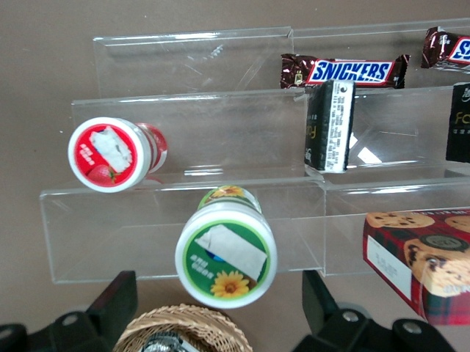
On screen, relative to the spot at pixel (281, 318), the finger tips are higher.
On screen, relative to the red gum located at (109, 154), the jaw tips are lower.
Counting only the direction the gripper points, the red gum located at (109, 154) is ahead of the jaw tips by 5.2cm.
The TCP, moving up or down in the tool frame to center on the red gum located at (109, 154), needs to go 6.3cm up.
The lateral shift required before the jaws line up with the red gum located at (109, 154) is 8.1cm left.
